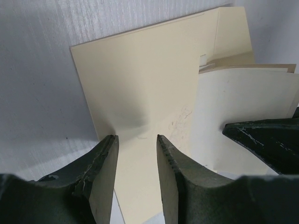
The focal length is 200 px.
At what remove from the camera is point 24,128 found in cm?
11.2

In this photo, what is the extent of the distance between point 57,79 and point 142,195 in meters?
0.157

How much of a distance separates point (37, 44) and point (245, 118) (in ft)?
0.587

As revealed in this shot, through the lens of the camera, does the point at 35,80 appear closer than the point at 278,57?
Yes

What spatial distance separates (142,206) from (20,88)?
0.183 metres

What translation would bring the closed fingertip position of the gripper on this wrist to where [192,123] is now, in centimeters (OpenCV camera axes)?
(5.0, -0.9, 4.7)

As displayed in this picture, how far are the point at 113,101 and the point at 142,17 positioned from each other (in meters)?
0.056

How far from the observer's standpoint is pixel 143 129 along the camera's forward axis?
165mm

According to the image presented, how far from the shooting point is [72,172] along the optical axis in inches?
3.02

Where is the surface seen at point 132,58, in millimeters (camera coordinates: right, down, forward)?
(-11, -34, 129)

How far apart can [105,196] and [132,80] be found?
75 mm

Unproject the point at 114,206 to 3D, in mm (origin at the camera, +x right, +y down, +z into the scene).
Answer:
(-35, 95, 199)

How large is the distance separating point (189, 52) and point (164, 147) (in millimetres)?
77

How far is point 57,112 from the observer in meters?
0.119

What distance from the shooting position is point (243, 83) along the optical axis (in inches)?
6.89

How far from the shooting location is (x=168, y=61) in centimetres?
14.6

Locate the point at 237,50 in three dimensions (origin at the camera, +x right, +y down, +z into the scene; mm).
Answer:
(77, -54, 181)

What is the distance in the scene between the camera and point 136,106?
0.150 meters

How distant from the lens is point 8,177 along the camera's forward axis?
1.26 inches

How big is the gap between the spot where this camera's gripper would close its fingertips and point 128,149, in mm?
23

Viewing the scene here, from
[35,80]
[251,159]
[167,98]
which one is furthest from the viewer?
[251,159]

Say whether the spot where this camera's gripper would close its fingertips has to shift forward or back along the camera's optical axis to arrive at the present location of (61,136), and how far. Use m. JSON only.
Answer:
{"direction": "back", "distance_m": 0.021}

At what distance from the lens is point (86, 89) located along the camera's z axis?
0.402 ft

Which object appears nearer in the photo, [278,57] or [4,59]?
[4,59]

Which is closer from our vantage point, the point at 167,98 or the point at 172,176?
the point at 172,176

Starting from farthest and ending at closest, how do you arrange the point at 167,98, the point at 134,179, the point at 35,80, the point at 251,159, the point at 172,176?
the point at 251,159
the point at 134,179
the point at 167,98
the point at 35,80
the point at 172,176

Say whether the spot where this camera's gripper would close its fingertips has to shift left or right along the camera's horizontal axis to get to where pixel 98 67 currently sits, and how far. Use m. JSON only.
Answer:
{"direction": "left", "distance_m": 0.021}
